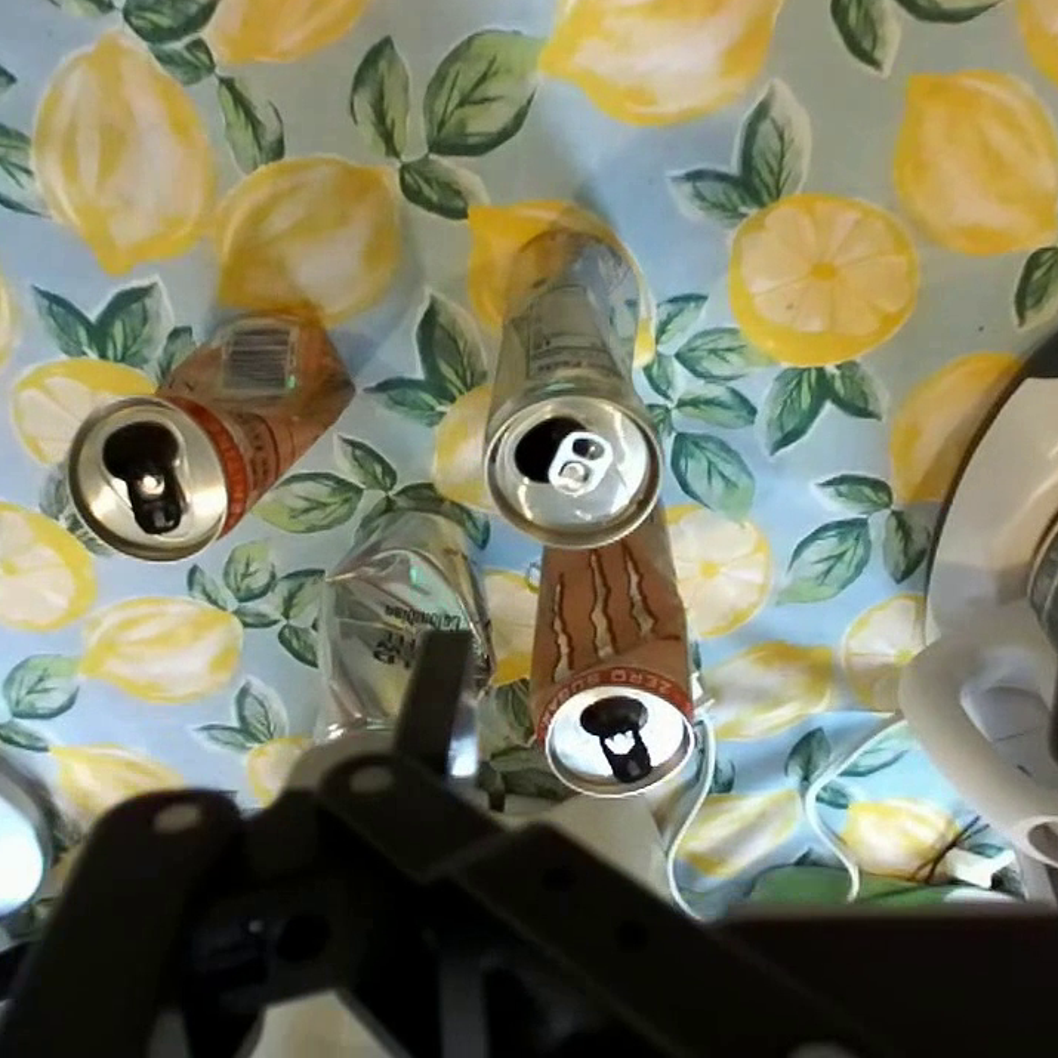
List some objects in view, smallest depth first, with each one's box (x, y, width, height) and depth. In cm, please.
silver aluminum can: [485, 229, 176, 320], 32.2 cm
orange aluminum can: [67, 318, 287, 243], 34.1 cm
orange aluminum can: [530, 506, 163, 290], 38.4 cm
silver aluminum can: [317, 512, 177, 265], 47.5 cm

